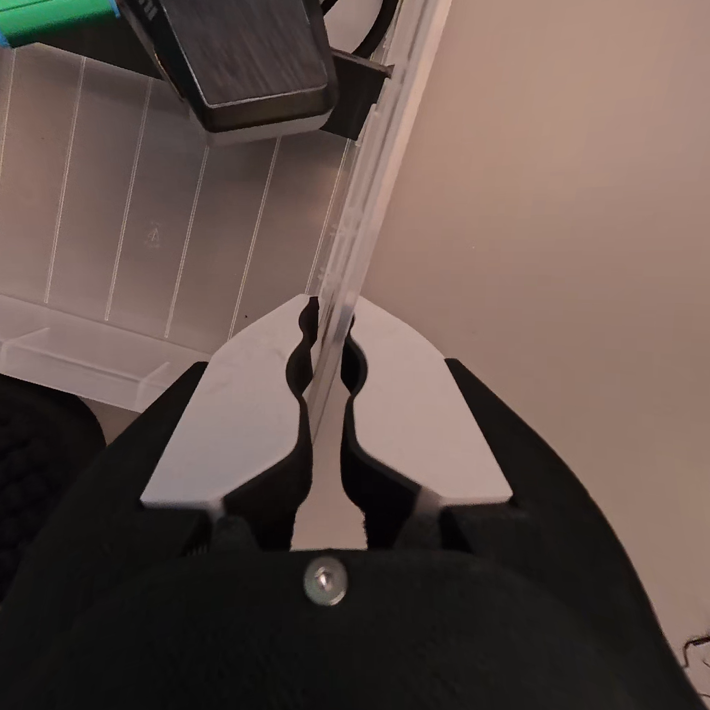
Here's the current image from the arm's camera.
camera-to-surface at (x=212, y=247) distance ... 19.0cm
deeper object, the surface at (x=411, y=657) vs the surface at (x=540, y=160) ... the surface at (x=540, y=160)
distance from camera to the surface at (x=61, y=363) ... 15.9cm
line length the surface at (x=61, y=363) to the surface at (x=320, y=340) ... 12.1cm
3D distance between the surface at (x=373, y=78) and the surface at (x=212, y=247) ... 11.4cm
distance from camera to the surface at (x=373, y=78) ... 12.4cm
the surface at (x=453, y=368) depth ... 9.6cm
